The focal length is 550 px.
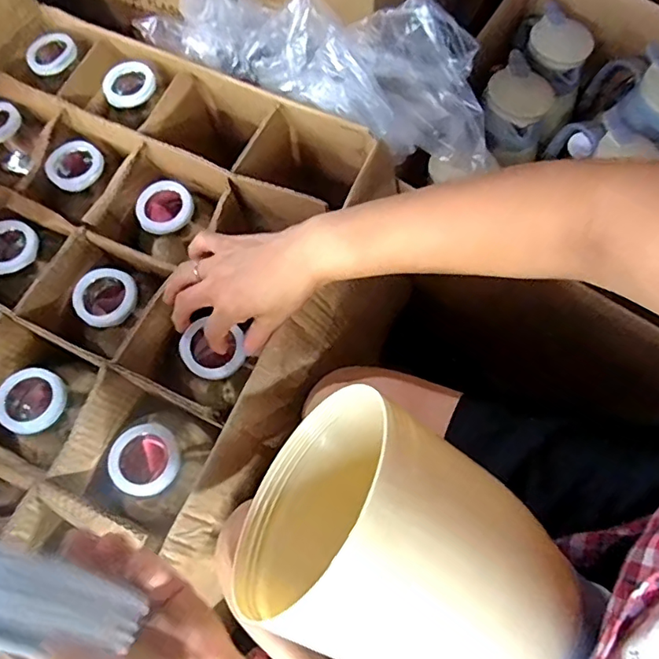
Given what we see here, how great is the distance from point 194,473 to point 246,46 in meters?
0.47

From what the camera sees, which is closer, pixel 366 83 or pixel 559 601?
pixel 559 601

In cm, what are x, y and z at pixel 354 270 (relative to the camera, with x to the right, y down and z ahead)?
(1.9, -4.5, 40.7)

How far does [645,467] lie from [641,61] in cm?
63.1

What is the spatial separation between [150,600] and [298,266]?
0.24 metres

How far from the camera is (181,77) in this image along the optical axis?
2.023 ft

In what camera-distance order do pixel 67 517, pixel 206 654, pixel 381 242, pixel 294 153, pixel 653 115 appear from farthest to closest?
pixel 653 115 > pixel 294 153 > pixel 67 517 > pixel 381 242 > pixel 206 654

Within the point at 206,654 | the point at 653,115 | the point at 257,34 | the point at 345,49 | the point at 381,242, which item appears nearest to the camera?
the point at 206,654

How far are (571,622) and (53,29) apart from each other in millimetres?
787

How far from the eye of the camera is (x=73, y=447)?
0.48 metres

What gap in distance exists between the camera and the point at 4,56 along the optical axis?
641 mm

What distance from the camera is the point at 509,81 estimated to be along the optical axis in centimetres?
69.7

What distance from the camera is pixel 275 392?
0.49 meters

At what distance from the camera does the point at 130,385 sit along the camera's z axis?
0.50 m

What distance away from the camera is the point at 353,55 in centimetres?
54.4

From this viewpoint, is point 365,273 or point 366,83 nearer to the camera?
point 365,273

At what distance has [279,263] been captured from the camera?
41.5 centimetres

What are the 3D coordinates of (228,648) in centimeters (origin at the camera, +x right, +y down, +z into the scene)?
(-5.8, 18.2, 32.3)

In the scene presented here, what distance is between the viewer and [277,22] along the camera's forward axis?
1.857ft

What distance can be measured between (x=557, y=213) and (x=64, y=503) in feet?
1.44

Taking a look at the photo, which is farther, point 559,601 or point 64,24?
point 64,24

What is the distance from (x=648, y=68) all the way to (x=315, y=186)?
50.0cm

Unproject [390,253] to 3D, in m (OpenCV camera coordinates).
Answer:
(0.045, -0.056, 0.398)
